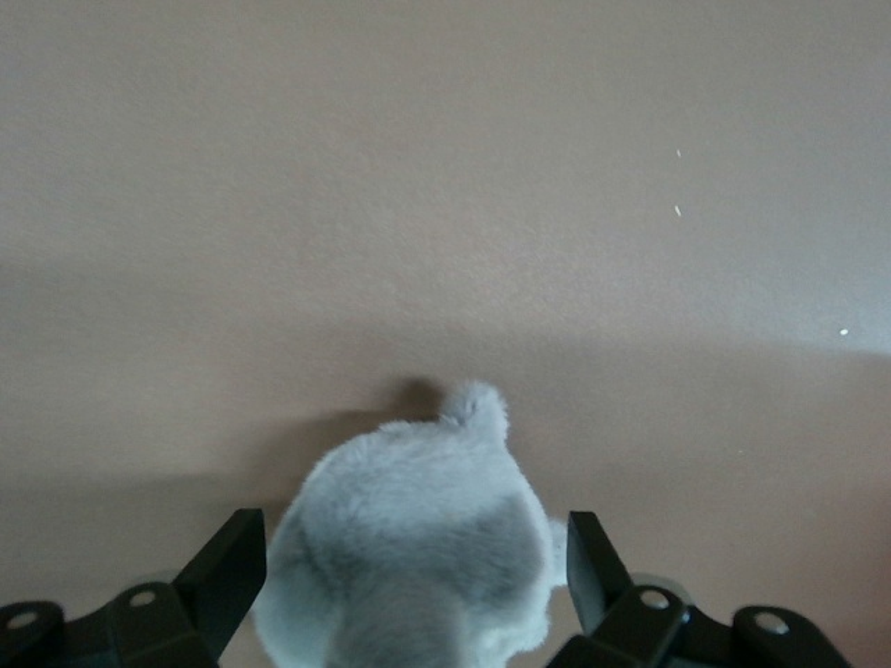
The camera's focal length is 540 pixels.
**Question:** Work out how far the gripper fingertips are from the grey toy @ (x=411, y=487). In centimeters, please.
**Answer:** 2.6 cm

